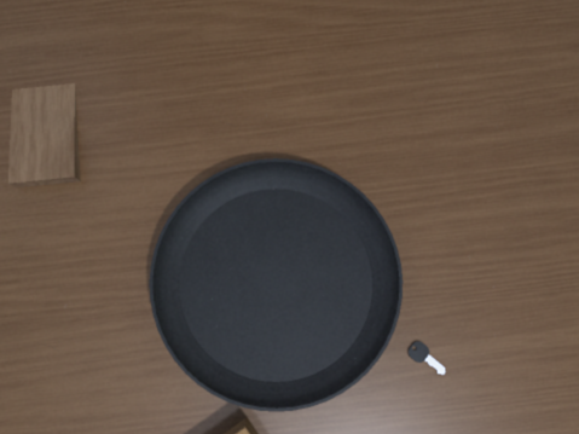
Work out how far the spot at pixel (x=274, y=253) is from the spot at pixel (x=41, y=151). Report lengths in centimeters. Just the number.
25
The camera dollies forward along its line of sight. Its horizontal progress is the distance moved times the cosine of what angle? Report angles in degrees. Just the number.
78
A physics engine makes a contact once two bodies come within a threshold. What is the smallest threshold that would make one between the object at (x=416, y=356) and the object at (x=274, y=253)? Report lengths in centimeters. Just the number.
3
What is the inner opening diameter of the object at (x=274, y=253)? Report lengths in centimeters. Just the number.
22
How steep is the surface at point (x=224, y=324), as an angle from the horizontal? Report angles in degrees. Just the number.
0
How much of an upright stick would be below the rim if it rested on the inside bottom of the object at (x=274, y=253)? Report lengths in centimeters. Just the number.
2
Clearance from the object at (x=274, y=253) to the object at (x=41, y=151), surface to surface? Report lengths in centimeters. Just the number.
10
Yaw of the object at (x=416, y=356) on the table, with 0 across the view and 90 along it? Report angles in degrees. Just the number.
40
